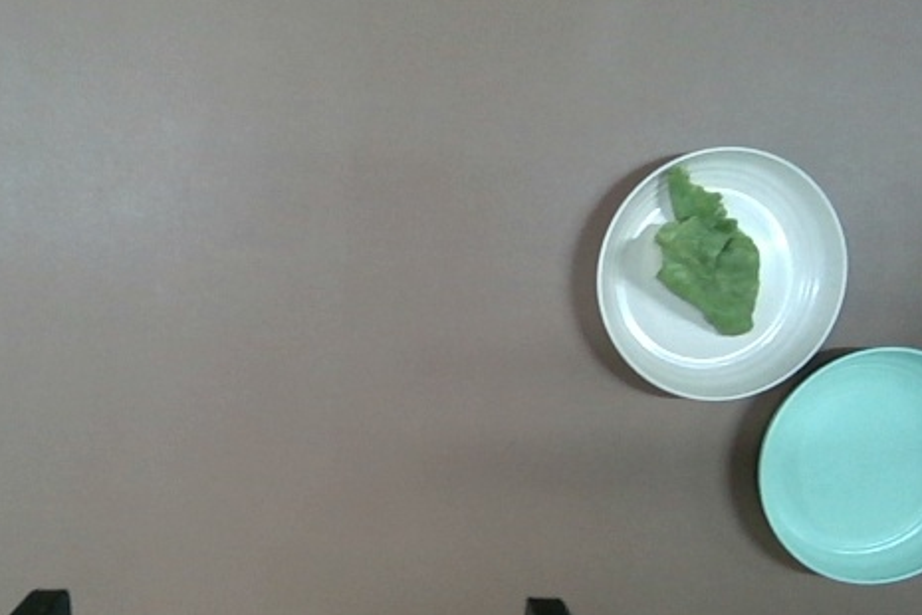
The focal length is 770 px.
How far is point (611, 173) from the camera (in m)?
0.61
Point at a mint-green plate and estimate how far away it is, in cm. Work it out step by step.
Pixel: (867, 455)
Edge pixels: (866, 350), (866, 582)
Apparent size = 582 - 350 = 232 px
Physical size ≈ 19.6 cm
Depth = focal length * physical size / apparent size = 770 * 19.6 / 232 = 65.1 cm
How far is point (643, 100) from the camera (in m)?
0.60
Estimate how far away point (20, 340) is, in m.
0.62
